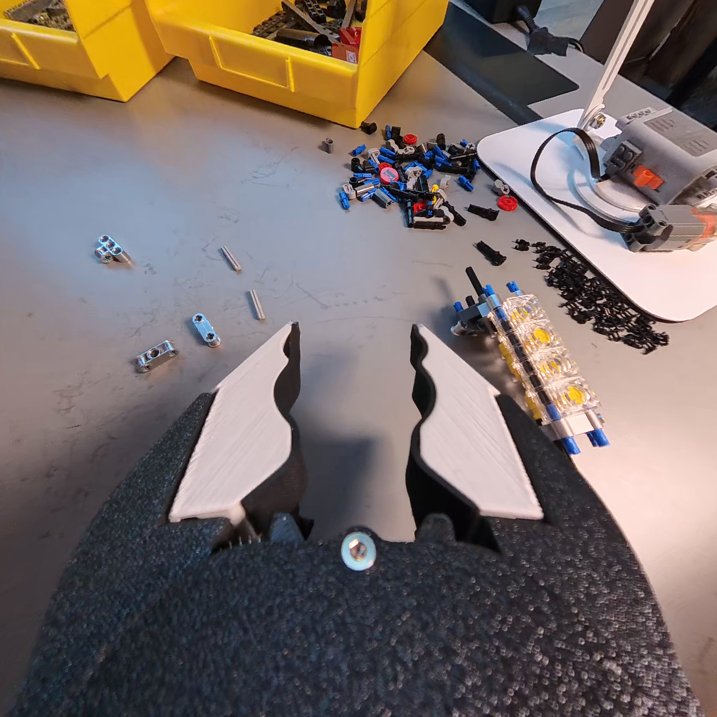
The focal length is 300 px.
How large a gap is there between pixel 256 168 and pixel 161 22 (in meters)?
0.154

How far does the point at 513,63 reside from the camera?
356mm

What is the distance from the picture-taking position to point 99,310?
0.197m

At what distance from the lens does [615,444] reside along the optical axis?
6.74 inches

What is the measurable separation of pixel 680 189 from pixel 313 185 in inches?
10.98

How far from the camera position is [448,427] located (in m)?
0.081

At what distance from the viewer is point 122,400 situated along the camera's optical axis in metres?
0.172

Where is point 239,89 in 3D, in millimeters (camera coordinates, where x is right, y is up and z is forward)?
(-117, 264, 295)

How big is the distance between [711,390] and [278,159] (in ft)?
1.185

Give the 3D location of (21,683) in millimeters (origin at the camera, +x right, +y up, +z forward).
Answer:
(-133, -129, 119)

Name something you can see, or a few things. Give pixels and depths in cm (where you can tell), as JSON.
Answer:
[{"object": "clear block assembly", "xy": [543, 368]}, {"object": "grey motor", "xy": [667, 163], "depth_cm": 22.1}]

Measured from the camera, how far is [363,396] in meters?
0.179

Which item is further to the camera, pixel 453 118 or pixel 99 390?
pixel 453 118

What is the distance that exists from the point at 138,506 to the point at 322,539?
10.7 cm

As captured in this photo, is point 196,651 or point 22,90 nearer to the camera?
point 196,651

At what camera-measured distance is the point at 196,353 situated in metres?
0.187

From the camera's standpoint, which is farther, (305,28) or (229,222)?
(305,28)

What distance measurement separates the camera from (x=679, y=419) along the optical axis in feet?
0.587
